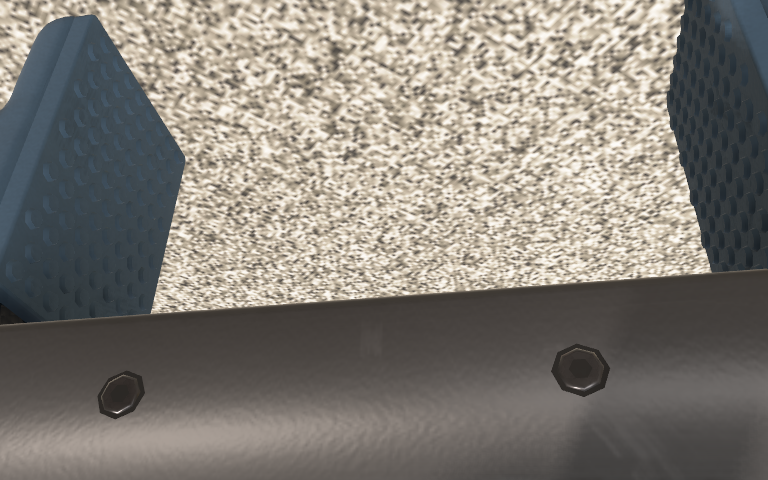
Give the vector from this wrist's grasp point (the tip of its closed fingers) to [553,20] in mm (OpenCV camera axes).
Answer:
(126, -135, 420)

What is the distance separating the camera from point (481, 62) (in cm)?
58.4

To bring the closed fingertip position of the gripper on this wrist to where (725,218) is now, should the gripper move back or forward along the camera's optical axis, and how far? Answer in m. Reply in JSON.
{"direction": "back", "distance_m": 0.025}

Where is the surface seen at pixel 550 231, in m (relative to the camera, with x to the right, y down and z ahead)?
(0.180, -0.009, 0.781)

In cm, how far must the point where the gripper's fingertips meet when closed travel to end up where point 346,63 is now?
47.5

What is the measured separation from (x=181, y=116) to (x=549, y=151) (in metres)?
0.337

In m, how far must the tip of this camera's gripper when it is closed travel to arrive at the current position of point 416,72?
0.479

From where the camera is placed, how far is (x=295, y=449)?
6.3 centimetres

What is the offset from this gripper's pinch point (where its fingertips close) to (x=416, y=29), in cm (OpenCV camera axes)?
(2.3, -13.1, 43.0)

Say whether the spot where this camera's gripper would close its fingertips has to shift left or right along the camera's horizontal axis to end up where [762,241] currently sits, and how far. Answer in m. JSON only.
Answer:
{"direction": "right", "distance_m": 0.045}

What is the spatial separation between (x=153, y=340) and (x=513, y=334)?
0.117ft

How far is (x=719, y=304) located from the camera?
64 mm

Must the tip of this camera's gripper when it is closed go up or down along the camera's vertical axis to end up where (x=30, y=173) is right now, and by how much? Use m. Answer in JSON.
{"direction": "down", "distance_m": 0.022}

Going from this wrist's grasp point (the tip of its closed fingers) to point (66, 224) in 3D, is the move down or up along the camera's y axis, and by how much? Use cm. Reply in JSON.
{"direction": "down", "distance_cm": 2.9}

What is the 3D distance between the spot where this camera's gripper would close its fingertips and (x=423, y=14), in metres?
0.441

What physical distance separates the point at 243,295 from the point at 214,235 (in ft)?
0.443

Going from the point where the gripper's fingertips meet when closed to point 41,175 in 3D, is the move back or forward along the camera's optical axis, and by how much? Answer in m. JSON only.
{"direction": "back", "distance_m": 0.025}

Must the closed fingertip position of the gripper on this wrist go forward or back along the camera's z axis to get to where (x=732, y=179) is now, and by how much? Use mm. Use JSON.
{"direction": "back", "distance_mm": 30}

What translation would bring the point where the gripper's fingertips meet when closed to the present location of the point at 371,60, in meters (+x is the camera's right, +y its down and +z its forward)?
(-0.012, -0.114, 0.457)

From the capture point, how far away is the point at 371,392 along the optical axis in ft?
0.214
